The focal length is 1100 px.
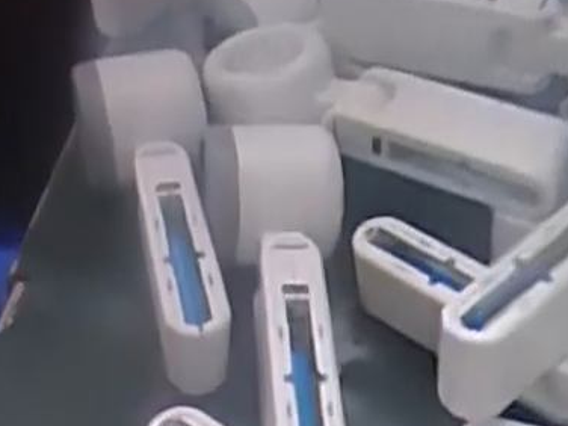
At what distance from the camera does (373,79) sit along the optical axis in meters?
0.46

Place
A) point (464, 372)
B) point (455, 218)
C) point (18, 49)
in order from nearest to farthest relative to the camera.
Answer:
point (464, 372)
point (455, 218)
point (18, 49)

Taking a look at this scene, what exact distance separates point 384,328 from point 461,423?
2.68 inches

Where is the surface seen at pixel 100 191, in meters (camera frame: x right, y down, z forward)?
(-0.080, -0.010, 0.477)

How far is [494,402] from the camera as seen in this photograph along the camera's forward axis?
350mm

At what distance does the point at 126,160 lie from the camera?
0.47 metres

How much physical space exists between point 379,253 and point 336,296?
36mm

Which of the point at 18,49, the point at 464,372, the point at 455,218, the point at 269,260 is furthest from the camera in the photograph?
the point at 18,49

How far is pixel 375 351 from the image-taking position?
1.373 feet

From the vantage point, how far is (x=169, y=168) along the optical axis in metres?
0.42

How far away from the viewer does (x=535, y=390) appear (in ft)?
1.23

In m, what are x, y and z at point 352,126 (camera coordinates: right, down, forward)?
(0.026, -0.033, 0.425)

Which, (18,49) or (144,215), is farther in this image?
(18,49)

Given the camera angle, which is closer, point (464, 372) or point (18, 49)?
point (464, 372)

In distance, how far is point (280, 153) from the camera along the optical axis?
44.1 cm

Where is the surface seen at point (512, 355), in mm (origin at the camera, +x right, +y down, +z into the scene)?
(70, 43, 335)

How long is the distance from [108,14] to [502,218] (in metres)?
0.23

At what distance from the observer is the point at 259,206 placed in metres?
0.46

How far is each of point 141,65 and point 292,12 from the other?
0.07 m

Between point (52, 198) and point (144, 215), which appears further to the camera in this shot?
point (52, 198)

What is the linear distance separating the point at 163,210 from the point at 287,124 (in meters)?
0.06

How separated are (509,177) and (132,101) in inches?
6.25

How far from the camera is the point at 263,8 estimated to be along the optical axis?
457 mm
